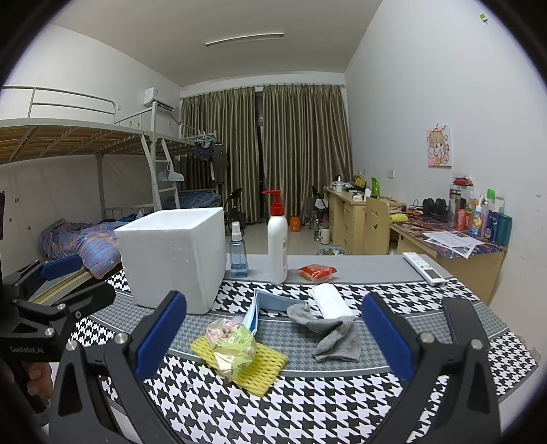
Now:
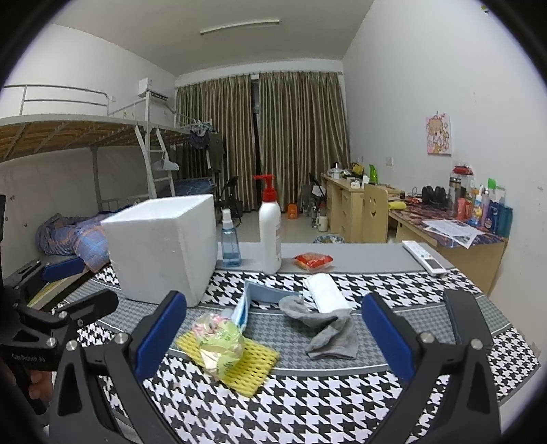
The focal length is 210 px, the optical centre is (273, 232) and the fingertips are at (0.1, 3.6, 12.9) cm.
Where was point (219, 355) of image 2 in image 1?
[233, 357]
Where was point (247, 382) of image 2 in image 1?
[258, 382]
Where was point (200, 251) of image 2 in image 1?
[211, 262]
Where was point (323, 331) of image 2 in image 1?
[328, 336]
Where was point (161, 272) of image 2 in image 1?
[173, 280]
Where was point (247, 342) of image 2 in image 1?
[258, 345]
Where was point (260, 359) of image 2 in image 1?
[270, 362]
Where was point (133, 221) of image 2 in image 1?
[148, 231]
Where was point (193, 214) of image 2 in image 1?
[205, 226]
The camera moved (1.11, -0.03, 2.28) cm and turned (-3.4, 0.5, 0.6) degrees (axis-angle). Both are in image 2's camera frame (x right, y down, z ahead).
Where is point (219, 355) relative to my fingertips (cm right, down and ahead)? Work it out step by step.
Same point in image 1: (233, 357)
Lens distortion: too large to triangulate
Estimated depth ≈ 19.3 cm
Right of the camera ≈ -5.9 cm
Down from the camera ≈ 13.3 cm
From the fingertips = (right, down, depth) - fingertips = (-5.9, 13.3, 19.3) - (0.1, 3.6, 12.9) = (-6.0, 9.7, 6.4) cm
Is that point where the fingertips would close? no
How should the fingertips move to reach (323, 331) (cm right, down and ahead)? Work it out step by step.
Same point in image 1: (328, 336)
Lens distortion: too large to triangulate
Estimated depth ≈ 22.7 cm
Right of the camera ≈ 5.9 cm
Down from the camera ≈ 11.9 cm
From the fingertips = (right, down, depth) - fingertips = (5.9, 11.9, 22.7) - (0.1, 3.6, 12.9) = (5.8, 8.3, 9.8) cm
Is that point where the fingertips would close? no
